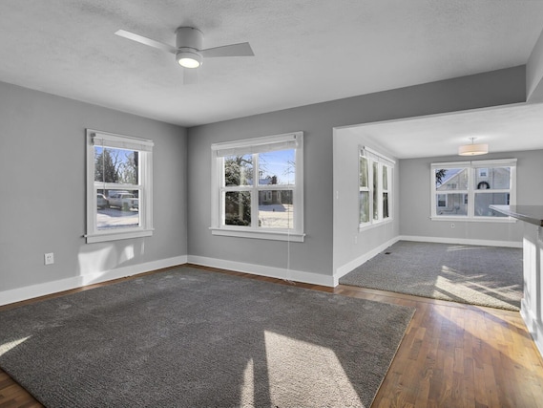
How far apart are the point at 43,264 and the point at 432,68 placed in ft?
16.0

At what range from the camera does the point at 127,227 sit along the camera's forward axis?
4.82 m

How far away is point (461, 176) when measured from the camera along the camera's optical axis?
25.9 feet

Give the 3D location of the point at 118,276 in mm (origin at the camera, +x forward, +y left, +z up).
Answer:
(4673, 2217, -1056)

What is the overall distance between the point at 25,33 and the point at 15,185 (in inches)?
73.8

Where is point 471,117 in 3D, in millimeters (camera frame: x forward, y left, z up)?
(4245, -2742, 1186)

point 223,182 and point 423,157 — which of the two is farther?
point 423,157

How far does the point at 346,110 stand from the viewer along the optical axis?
13.2ft

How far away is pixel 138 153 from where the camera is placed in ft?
16.5

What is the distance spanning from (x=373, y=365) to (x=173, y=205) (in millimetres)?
4219

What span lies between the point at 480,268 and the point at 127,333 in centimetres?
520

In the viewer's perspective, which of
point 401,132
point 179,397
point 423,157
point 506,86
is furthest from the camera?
point 423,157

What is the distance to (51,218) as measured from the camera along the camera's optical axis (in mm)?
3956

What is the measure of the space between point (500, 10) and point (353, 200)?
327 centimetres

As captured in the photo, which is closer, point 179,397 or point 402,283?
point 179,397

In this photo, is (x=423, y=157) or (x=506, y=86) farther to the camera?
(x=423, y=157)

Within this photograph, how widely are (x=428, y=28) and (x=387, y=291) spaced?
9.43 ft

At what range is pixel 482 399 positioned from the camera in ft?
5.91

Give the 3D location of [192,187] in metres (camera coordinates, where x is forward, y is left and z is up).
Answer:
(5.66, 1.40, 0.29)

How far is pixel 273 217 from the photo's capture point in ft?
15.8

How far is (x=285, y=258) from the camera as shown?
4597 millimetres

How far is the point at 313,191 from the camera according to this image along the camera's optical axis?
4.35 m

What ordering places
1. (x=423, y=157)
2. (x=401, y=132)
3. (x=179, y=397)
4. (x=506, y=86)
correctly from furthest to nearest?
(x=423, y=157) > (x=401, y=132) > (x=506, y=86) > (x=179, y=397)
